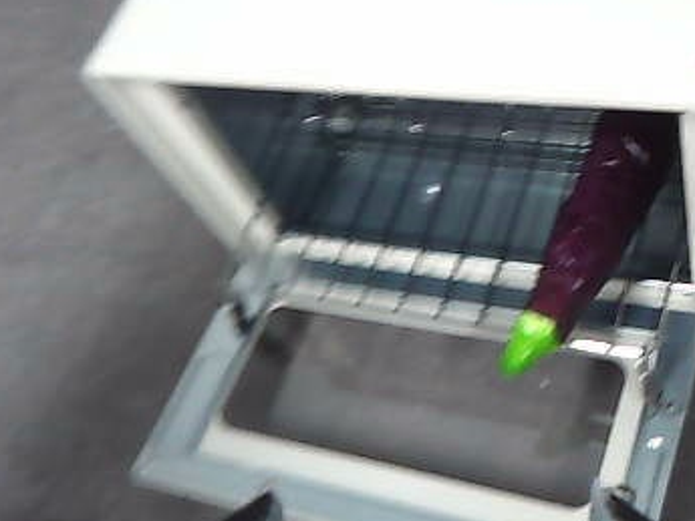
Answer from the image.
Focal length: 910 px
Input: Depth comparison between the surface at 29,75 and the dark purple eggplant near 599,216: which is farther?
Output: The surface at 29,75.
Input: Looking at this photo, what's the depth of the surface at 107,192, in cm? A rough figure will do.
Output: About 73 centimetres.
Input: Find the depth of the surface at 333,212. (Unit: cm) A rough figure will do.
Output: About 60 centimetres.
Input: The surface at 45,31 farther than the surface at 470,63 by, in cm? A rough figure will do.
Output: About 50 centimetres.
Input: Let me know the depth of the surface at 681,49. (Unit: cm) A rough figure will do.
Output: About 34 centimetres.
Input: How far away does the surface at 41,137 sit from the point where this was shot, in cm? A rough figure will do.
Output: About 79 centimetres.
